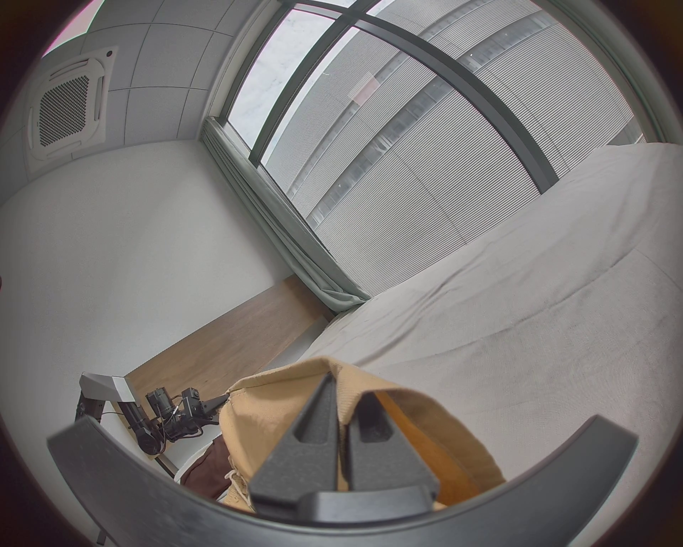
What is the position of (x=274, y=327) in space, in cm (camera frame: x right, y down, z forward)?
(-42.6, 33.9, 112.2)

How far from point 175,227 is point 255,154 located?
3.073 ft

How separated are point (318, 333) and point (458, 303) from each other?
3.423 feet

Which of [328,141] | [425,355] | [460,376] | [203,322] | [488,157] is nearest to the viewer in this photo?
[460,376]

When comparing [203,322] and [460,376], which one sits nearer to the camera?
[460,376]

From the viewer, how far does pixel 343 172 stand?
1104 millimetres

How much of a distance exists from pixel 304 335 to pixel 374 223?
0.873 m

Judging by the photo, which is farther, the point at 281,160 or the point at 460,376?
the point at 281,160

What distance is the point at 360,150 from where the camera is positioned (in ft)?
3.280

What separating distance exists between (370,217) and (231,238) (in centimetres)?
103.3

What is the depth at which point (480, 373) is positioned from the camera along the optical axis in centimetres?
22.4

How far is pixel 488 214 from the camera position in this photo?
2.540ft

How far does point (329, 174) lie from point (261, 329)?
1.104m

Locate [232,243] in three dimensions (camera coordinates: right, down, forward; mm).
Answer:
(-810, -238, 1249)

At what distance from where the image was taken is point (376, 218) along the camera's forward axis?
1.092m

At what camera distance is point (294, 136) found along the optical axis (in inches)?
46.78

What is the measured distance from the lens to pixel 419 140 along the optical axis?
0.816 metres

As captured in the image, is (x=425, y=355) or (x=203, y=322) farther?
(x=203, y=322)

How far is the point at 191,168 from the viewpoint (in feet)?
4.190

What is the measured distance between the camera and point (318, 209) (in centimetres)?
129.2

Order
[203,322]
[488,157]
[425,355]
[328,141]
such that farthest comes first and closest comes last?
[328,141] > [203,322] > [488,157] > [425,355]

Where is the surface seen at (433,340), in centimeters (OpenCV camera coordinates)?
(21.6, 15.3, 39.0)

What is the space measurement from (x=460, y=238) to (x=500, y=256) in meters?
0.484
